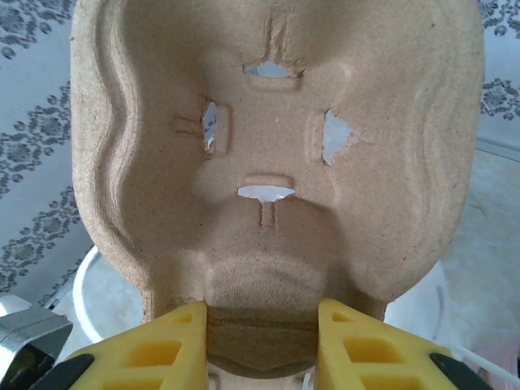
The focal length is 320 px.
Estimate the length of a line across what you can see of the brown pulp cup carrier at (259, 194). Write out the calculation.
Physical span ≈ 10.2 cm
Edge pixels: (75, 194), (465, 194)
Apparent span = 465 - 75 = 390 px
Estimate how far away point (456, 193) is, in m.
0.08
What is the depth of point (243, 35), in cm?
9.9
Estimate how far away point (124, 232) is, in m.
0.09
